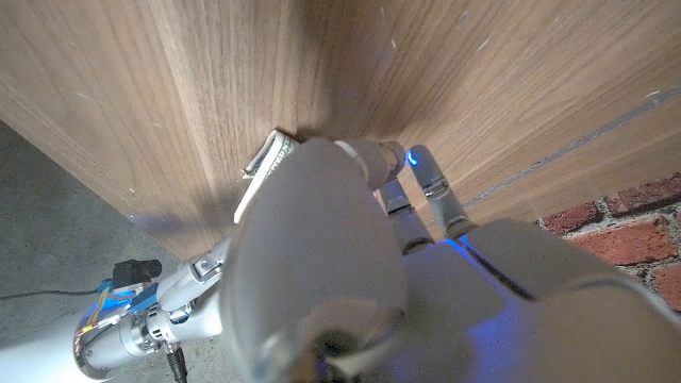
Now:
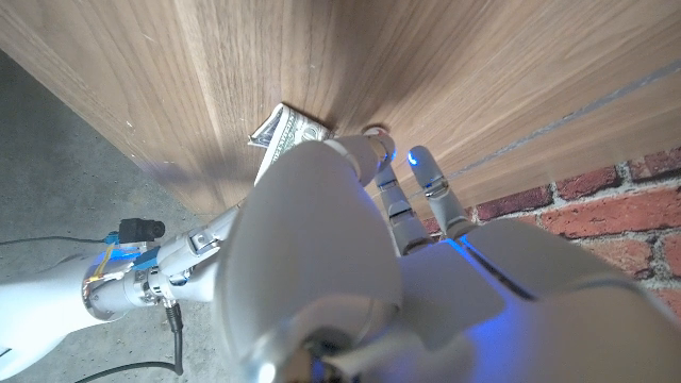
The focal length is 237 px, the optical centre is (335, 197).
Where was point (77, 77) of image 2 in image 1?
[89, 156]
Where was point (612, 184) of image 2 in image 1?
[594, 219]
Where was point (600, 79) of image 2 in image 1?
[555, 134]
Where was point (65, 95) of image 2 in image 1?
[76, 170]
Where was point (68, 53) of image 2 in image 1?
[84, 139]
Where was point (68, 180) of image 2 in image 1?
[64, 236]
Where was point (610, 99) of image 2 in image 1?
[569, 149]
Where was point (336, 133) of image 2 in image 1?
hidden
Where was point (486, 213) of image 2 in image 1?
hidden
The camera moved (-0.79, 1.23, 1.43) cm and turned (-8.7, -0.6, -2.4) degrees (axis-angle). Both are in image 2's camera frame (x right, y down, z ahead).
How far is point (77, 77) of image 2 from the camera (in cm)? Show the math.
Same point in image 1: (89, 156)
Lens distortion: small, but non-square pixels can throw off triangulation
Estimated depth ≈ 16.8 cm
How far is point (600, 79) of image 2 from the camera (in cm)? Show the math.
Same point in image 1: (555, 134)
Lens distortion: small, but non-square pixels can throw off triangulation
Estimated depth ≈ 20.4 cm
